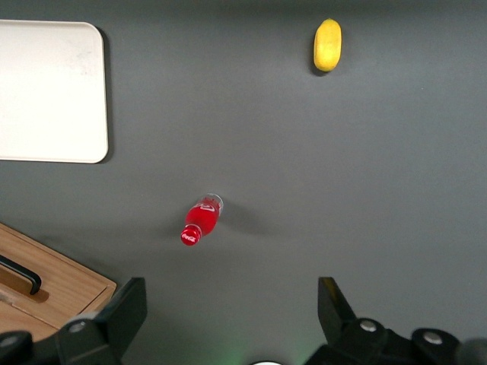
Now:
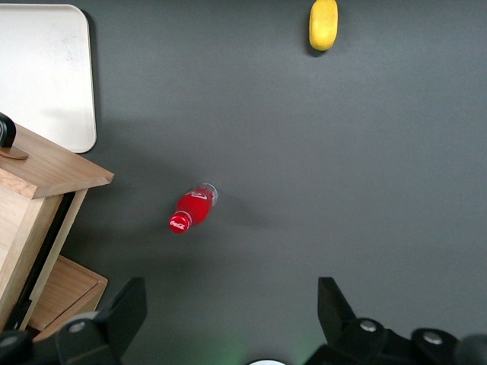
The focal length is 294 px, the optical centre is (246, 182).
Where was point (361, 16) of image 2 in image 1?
[364, 39]
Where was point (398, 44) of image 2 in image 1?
[398, 66]
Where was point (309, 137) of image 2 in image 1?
[311, 152]
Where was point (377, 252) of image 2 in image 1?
[373, 261]
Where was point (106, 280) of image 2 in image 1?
[114, 284]
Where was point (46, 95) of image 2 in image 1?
[60, 107]
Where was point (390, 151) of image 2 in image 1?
[388, 167]
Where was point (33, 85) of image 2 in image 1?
[48, 98]
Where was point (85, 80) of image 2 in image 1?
[98, 93]
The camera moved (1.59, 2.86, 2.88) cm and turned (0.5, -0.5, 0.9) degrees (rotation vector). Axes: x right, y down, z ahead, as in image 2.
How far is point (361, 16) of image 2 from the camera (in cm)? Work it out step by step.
Match in image 1: (364, 39)
Lens distortion: small
Without the rotation = (364, 39) rotated by (-0.5, 0.5, -0.9) degrees = (364, 40)
Parallax in y = 40 - 16 = 24 px
Pixels from centre = 40 - 182 = -142 px
Depth = (focal length * move down - pixels from centre * move ahead) / parallax = (294 * 2.86 - (-142) * 2.88) / 24 = (840.84 - (-408.96)) / 24 = 1249.8 / 24 = 52.1 cm
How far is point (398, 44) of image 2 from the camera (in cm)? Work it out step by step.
Match in image 1: (398, 66)
Lens distortion: small
Without the rotation = (398, 66) rotated by (-0.5, 0.5, -0.9) degrees = (399, 66)
Parallax in y = 66 - 44 = 22 px
Pixels from centre = 66 - 182 = -116 px
Depth = (focal length * move down - pixels from centre * move ahead) / parallax = (294 * 2.86 - (-116) * 2.88) / 22 = (840.84 - (-334.08)) / 22 = 1174.92 / 22 = 53.4 cm
